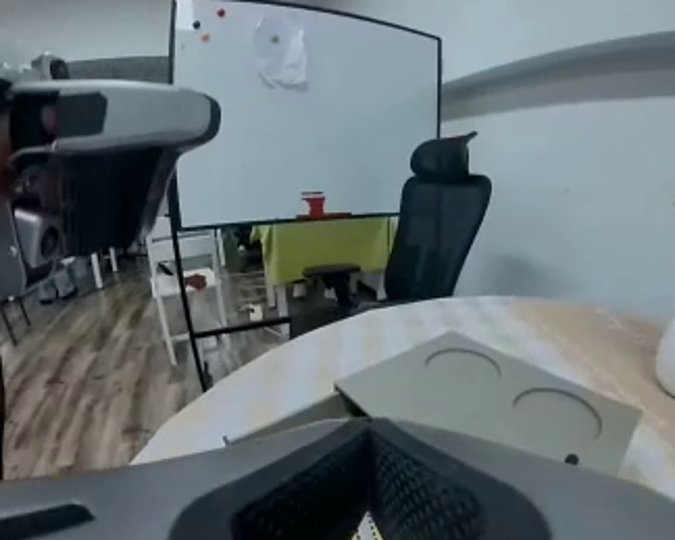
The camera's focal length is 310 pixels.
The spot at <328, 15> closer than the spot at <190, 280>? Return a boolean. -> True
What distance separates the spot at <394, 393> from the camera? Reply in plain English. -> From where the picture was taken, the spot at <394, 393> is about 285 millimeters away.
Say the depth of the whiteboard at <309, 101>. Reply in plain English. -> The camera is separated from the whiteboard at <309, 101> by 1199 millimeters.
Could you estimate how far the spot at <163, 430> is from the camera? Reply in plain English. -> Looking through the camera, the spot at <163, 430> is about 303 millimeters away.
